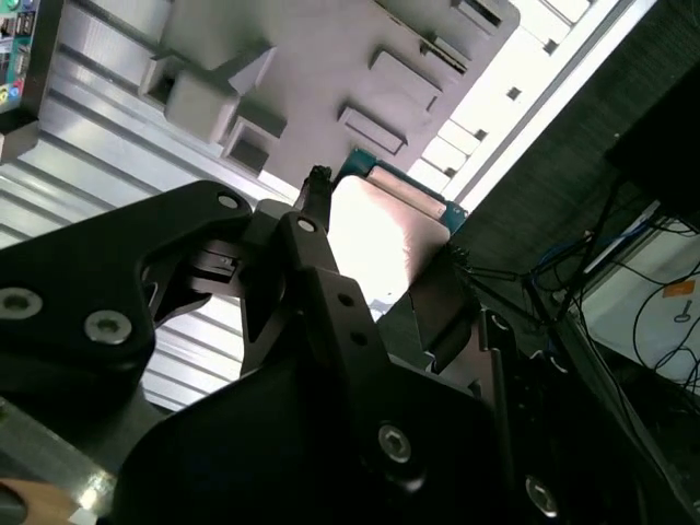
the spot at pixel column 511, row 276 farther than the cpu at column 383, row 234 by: 1209 mm
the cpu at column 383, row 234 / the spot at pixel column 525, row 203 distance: 1299 mm
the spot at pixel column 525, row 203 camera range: 1320 mm
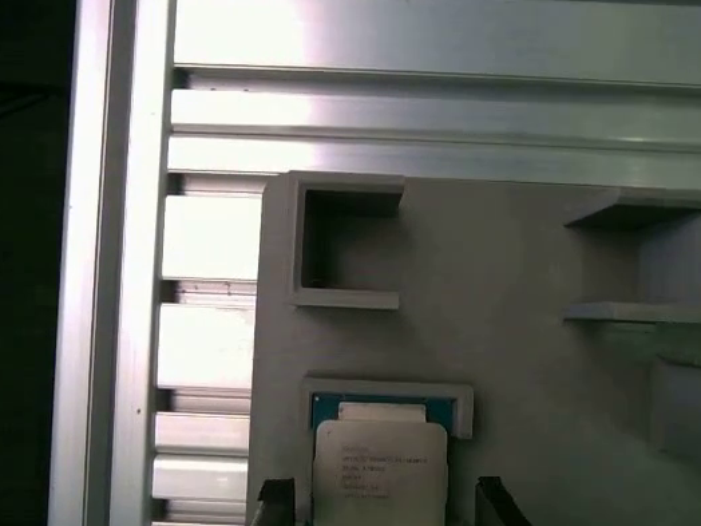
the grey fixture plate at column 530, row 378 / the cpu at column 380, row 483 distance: 64 mm
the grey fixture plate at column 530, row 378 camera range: 185 mm
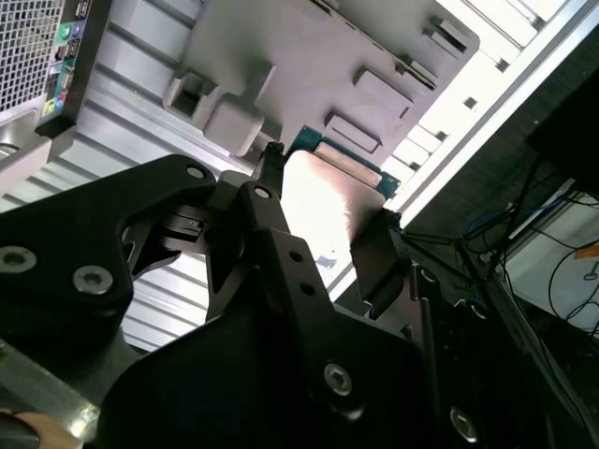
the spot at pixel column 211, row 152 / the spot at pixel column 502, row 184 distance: 1259 mm
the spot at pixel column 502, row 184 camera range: 1335 mm
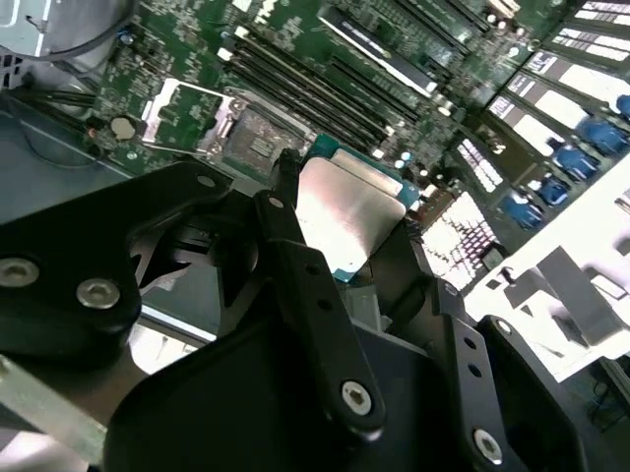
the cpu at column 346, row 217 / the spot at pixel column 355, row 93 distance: 209 mm
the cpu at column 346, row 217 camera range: 152 mm
